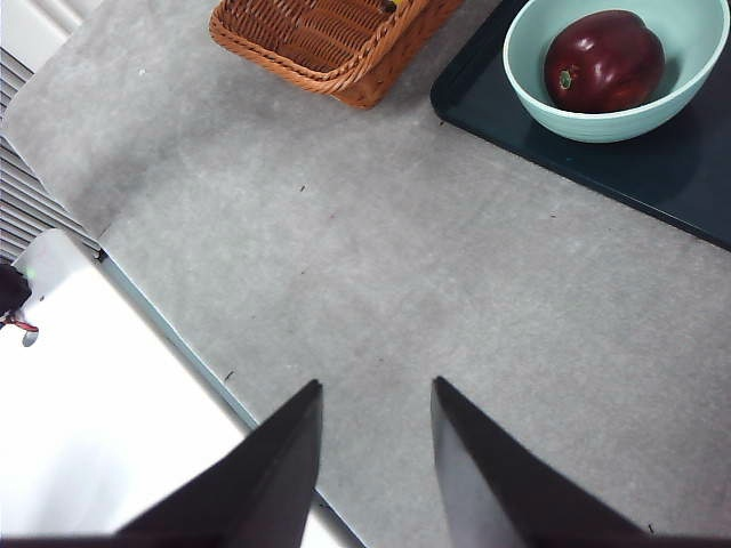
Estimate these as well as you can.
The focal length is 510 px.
The gripper should point straight at the plum at [602, 59]. How far must it move in each in-plane direction, in m? 0.131 metres right, then 0.079 metres up
How far ahead of the fingertips, in the direction they point, is the plum at [602, 59], in m? 0.219 metres
